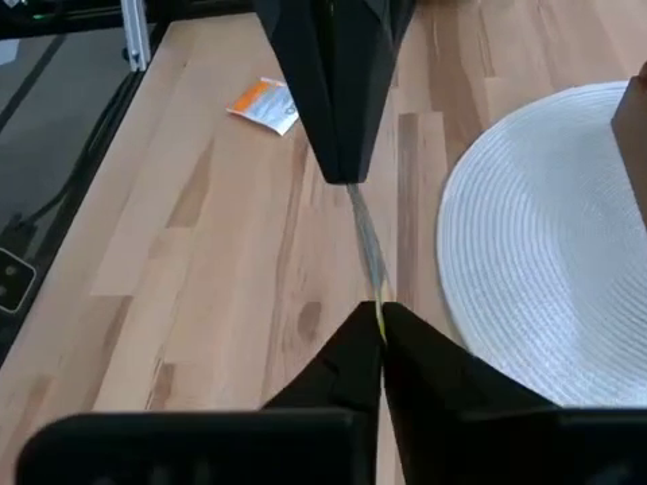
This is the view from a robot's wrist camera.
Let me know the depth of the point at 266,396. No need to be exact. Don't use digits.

Thirty-one centimetres

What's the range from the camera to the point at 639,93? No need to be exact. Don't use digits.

Thirty-three centimetres

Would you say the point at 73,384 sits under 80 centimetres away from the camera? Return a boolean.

True

